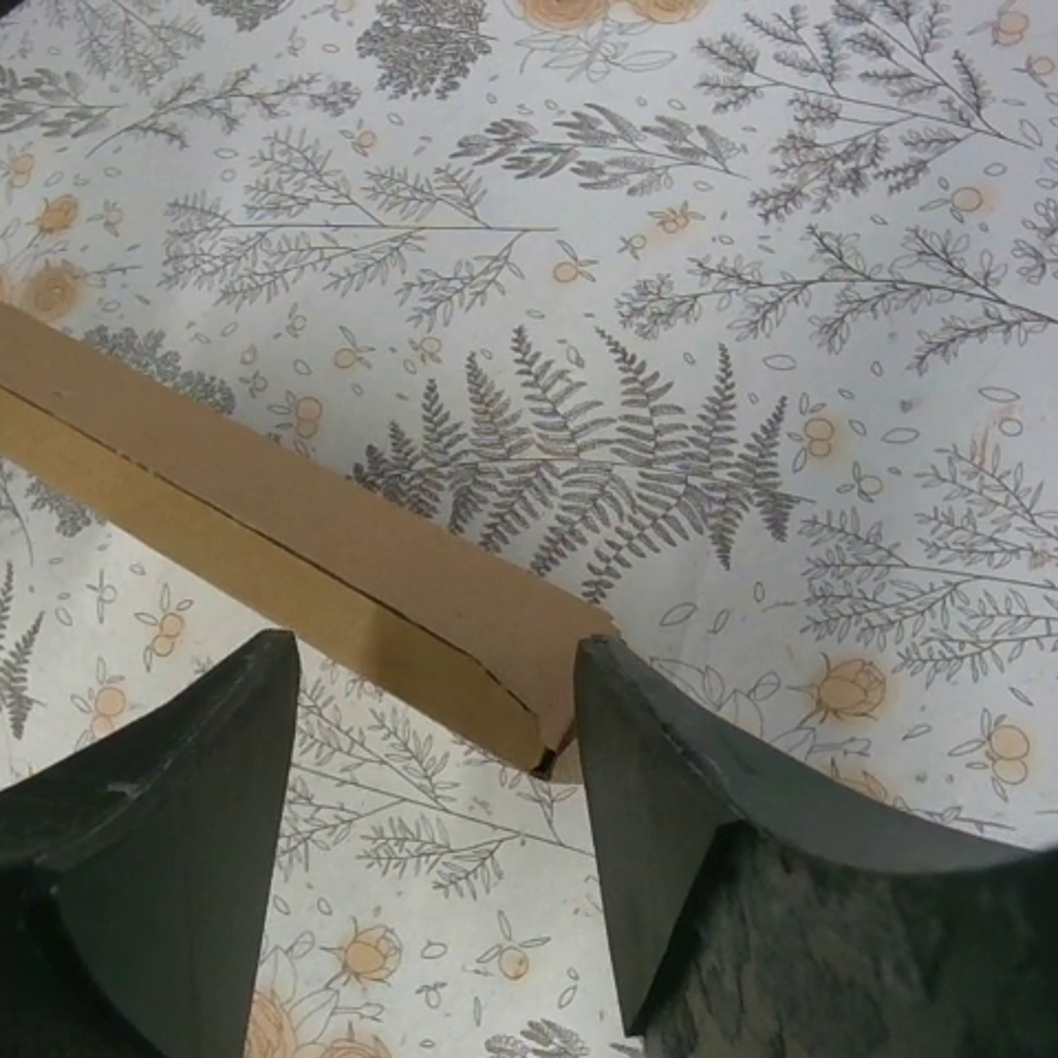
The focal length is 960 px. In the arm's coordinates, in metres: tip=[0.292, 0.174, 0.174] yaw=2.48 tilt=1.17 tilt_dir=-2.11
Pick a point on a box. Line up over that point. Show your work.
Box: pixel (413, 607)
Where the gripper would land: (477, 679)
Gap right in the image ≈ -0.013 m
Gap up in the image ≈ 0.015 m
Image right, in the arm's axes = (cos(yaw), sin(yaw)) = (cos(2.48), sin(2.48)) = (-0.789, 0.614)
Image up, in the arm's axes = (-sin(yaw), cos(yaw)) = (-0.614, -0.789)
Move = gap right * image right + gap up * image up = -0.013 * (-0.789, 0.614) + 0.015 * (-0.614, -0.789) = (0.001, -0.020) m
Goal = tip + move = (0.292, 0.174) + (0.001, -0.020) = (0.293, 0.154) m
Distance to move = sqrt(0.001^2 + (-0.020)^2) = 0.02002 m
Lined up already (within 0.02 m)? 0.02002 >= 0.02, so no
